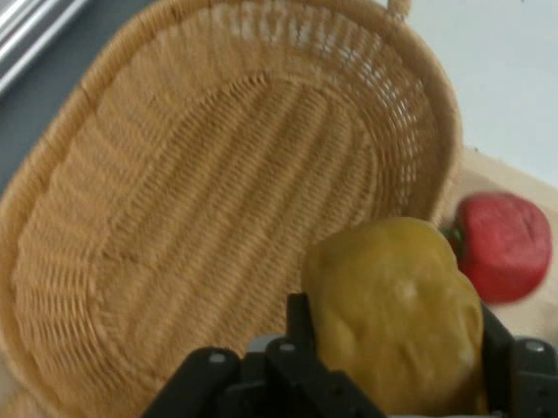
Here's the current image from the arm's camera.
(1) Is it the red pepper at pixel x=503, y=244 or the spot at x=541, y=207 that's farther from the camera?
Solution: The spot at x=541, y=207 is the more distant one.
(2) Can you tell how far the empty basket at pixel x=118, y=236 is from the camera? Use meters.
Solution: The camera is 0.452 meters from the empty basket at pixel x=118, y=236.
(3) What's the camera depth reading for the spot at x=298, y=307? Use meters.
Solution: Maybe 0.164 meters.
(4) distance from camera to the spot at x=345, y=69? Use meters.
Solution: I'd say 0.491 meters.
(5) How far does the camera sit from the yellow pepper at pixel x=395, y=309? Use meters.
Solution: Roughly 0.151 meters.
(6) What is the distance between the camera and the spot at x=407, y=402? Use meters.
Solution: Around 0.141 meters.
